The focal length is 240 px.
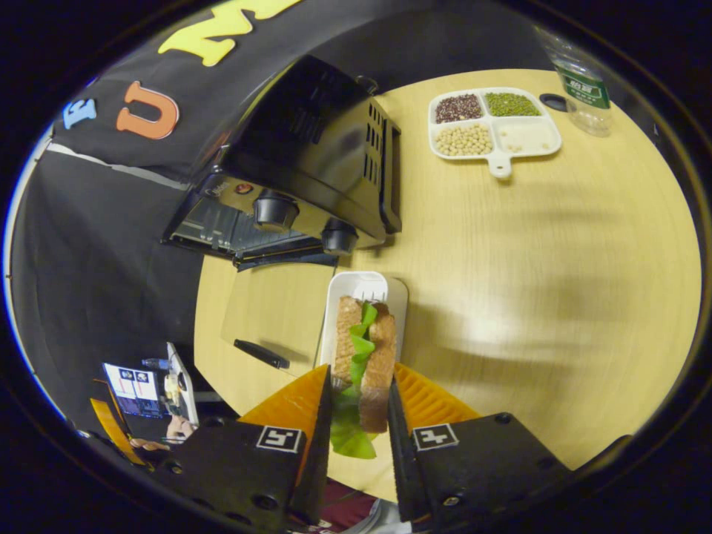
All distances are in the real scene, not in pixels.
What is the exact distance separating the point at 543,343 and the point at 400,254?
0.177 metres

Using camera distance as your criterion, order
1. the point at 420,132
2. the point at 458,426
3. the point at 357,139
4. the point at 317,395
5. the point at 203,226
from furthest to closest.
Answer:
the point at 203,226 → the point at 420,132 → the point at 357,139 → the point at 317,395 → the point at 458,426

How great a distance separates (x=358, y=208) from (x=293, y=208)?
63 mm

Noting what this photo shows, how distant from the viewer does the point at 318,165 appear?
0.557 ft

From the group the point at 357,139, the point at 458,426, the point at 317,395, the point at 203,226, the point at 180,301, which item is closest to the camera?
the point at 458,426

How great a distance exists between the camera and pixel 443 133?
0.759 feet

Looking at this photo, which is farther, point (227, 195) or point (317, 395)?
point (227, 195)

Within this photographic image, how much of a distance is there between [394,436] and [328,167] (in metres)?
0.203

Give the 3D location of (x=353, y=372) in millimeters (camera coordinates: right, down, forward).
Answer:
(-1, 60, 110)

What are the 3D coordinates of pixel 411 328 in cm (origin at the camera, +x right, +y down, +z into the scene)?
(5.5, 6.9, 22.6)

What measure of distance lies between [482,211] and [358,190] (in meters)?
0.122

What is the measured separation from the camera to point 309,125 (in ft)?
0.539

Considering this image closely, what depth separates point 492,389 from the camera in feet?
0.518

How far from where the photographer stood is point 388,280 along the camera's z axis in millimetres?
208

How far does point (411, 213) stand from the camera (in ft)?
0.838

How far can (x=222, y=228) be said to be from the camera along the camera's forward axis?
1.410ft

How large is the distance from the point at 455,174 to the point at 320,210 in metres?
0.161

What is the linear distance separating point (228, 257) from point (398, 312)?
0.388 m

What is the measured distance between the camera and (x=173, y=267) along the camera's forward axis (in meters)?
1.002

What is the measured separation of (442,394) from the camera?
95 mm

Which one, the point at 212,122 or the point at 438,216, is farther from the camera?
the point at 212,122

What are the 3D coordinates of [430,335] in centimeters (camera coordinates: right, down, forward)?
(7.1, 7.4, 21.1)

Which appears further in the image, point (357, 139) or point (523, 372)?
point (357, 139)
